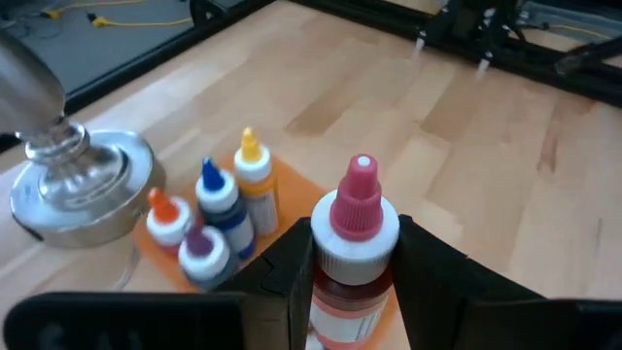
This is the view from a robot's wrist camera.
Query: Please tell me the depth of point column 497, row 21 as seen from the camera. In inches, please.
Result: 19
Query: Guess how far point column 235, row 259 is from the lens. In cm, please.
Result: 21
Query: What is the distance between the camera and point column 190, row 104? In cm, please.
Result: 43
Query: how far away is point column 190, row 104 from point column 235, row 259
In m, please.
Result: 0.29
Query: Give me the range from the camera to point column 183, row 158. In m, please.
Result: 0.37
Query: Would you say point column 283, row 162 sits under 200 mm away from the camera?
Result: no
